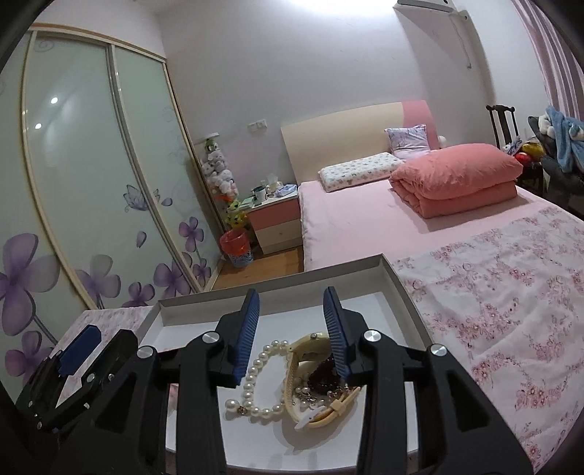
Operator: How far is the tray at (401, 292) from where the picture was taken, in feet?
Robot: Roughly 0.6 ft from the viewpoint.
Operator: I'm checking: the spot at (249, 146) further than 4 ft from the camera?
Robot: Yes.
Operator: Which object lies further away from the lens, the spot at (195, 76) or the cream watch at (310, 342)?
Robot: Looks like the spot at (195, 76).
